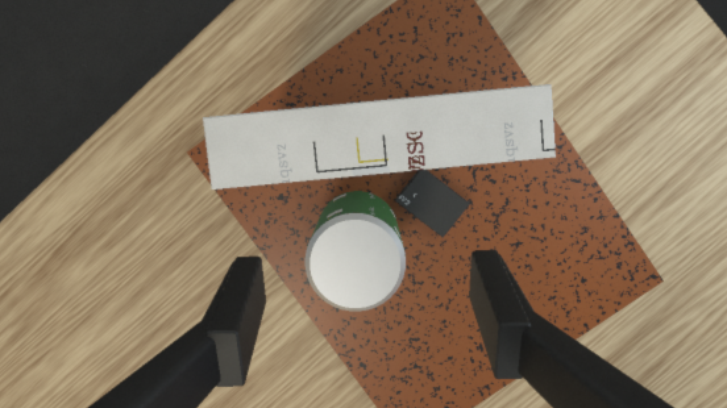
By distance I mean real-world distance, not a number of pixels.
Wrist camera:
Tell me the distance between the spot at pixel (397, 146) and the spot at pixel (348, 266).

14.9 cm.

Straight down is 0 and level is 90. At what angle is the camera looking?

11°.

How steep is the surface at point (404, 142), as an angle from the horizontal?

0°.

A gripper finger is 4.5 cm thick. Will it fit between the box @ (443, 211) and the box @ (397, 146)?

No.

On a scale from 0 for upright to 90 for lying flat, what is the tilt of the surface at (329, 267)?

90°.

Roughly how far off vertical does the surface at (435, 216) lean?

90°.

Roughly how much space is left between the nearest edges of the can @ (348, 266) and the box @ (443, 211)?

0.8 cm.

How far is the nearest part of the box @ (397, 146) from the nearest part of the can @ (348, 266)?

4.1 cm.

